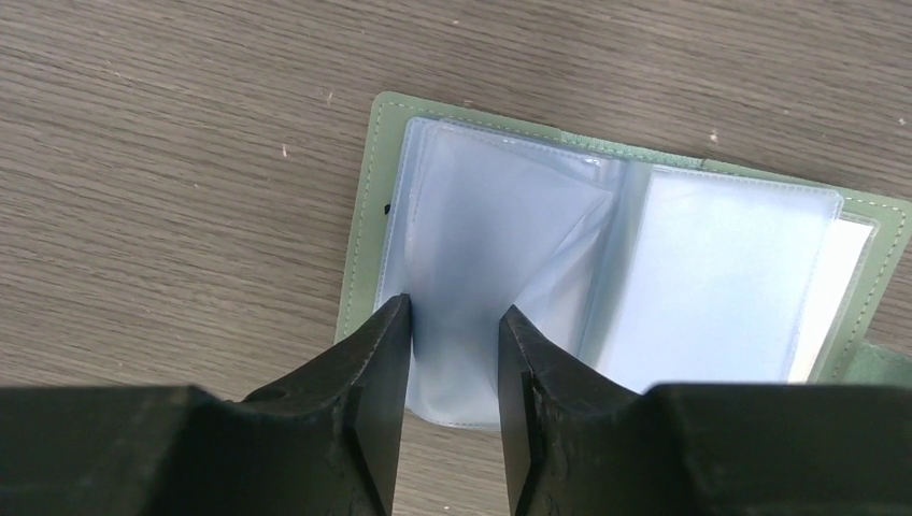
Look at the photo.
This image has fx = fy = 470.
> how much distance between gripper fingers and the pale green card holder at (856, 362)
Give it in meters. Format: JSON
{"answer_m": 0.142}
